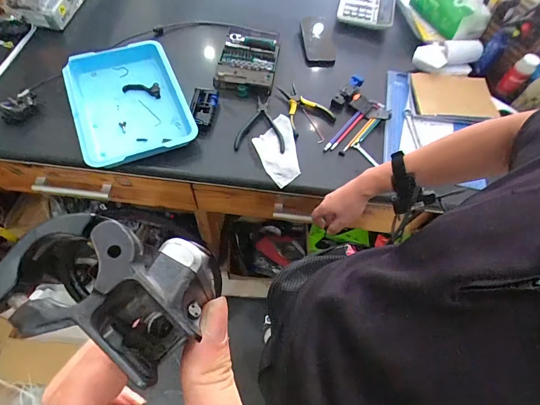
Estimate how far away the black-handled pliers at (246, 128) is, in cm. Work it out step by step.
Edge pixels: (269, 97), (235, 151)
True span parallel to the image plane ≈ 14.4 cm
Apparent span = √((269 - 235)² + (151 - 97)²) = 64 px
Focal length ≈ 330 px
Depth = focal length · true span / apparent span = 330 · 14.4 / 64 = 74.2 cm
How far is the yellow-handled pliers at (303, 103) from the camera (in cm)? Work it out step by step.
Edge pixels: (278, 86), (296, 137)
True span parallel to the image plane ≈ 12.9 cm
Apparent span = √((296 - 278)² + (137 - 86)²) = 54 px
Depth = focal length · true span / apparent span = 330 · 12.9 / 54 = 78.8 cm
